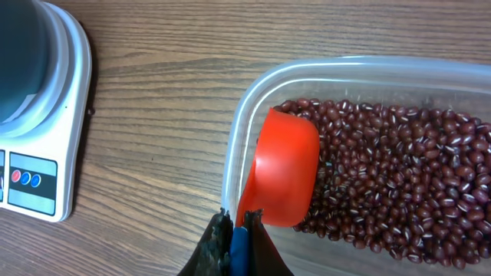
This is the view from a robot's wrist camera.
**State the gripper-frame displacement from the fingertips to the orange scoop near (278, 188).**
Right by 1.6 cm, then up by 0.3 cm, then forward by 2.1 cm.

